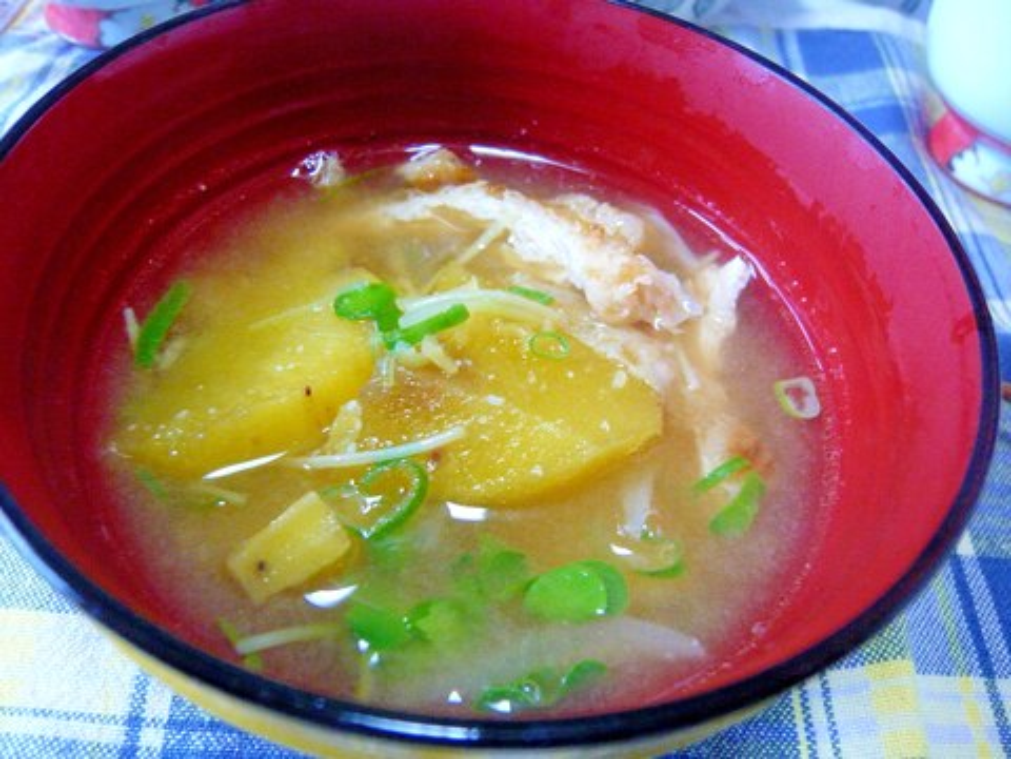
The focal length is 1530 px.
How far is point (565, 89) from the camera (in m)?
0.221
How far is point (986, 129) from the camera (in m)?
0.263
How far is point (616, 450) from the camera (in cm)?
18.5
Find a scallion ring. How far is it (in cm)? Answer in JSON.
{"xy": [159, 323], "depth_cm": 19.8}
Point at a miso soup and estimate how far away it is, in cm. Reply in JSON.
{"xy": [464, 441], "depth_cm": 18.1}
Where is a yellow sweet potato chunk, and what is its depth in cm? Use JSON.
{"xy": [517, 416], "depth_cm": 18.2}
